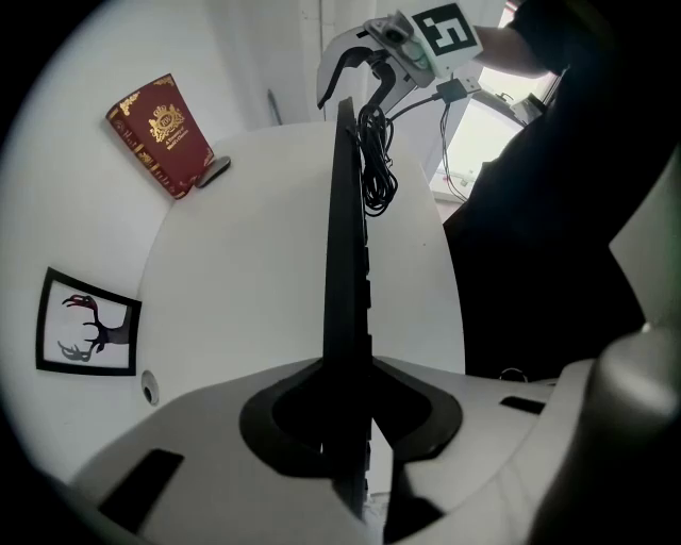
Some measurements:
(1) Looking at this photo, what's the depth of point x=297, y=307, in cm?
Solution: 20 cm
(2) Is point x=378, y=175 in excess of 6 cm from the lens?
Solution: Yes
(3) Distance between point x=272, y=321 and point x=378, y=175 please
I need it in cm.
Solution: 20 cm
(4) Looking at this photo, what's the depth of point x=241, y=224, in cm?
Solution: 24 cm
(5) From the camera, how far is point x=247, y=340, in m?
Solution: 0.18 m
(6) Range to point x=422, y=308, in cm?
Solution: 20 cm
